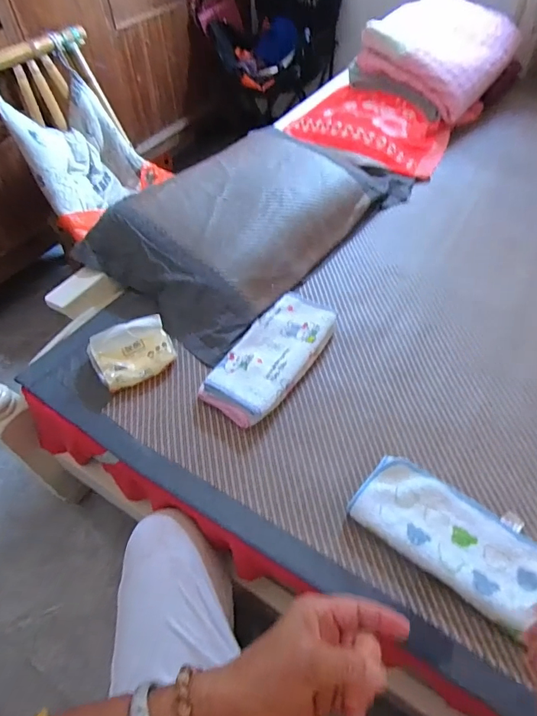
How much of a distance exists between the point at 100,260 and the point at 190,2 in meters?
1.517

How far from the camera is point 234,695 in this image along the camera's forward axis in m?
0.288

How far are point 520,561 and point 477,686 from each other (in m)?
0.146

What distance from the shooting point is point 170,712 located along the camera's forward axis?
288 millimetres

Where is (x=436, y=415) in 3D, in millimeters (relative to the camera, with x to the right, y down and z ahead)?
(271, 93, 685)

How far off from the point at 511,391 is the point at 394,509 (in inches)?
12.81

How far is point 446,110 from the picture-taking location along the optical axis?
1206 millimetres

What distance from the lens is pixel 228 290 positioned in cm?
76.2

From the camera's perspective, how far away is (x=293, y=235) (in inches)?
32.80

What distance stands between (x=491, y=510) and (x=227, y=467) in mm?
365

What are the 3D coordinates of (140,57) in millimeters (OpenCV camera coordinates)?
(-481, -1130, 1590)

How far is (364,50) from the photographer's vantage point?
49.00 inches

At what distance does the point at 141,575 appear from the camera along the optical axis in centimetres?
53.3

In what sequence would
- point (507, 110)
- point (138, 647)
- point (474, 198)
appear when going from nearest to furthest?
point (138, 647)
point (474, 198)
point (507, 110)

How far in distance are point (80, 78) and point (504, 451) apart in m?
1.527

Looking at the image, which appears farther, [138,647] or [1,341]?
[1,341]

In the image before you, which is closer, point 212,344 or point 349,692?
point 349,692

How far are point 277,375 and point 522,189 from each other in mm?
870

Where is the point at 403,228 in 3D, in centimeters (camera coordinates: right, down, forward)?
(31.4, -30.3, 98.8)

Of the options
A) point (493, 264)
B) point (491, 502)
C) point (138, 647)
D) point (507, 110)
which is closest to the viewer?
point (138, 647)

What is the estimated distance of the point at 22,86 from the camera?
1214 mm

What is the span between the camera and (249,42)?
1950mm

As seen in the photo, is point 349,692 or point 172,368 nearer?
point 349,692
